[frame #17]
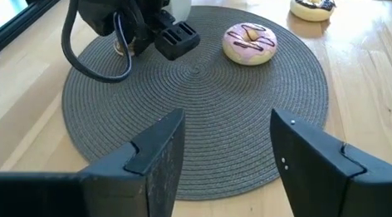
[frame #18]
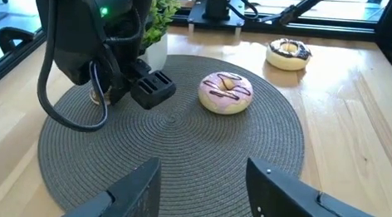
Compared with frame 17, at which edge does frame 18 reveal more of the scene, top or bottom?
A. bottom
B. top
B.
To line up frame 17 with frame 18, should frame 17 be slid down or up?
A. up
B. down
B.
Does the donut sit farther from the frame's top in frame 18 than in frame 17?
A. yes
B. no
A.
